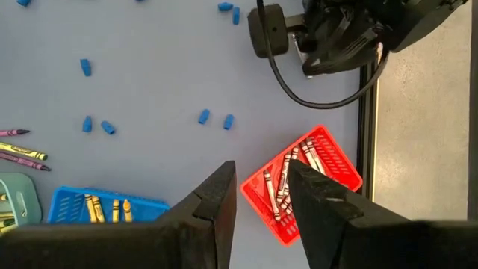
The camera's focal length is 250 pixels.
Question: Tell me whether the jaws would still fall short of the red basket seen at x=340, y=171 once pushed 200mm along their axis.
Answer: yes

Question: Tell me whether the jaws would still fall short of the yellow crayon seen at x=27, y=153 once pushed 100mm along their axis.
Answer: yes

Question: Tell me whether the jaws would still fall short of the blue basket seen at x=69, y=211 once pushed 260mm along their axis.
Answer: no

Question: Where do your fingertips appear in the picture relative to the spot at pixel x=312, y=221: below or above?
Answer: above

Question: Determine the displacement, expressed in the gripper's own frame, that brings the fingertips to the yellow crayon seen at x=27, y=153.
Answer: 321mm left, 97mm down, 224mm forward

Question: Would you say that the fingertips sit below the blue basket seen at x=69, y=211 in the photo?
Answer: no

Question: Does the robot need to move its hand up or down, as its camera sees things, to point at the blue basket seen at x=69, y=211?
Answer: down

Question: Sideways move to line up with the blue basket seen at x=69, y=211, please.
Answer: 250mm left

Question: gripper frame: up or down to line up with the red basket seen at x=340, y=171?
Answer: down

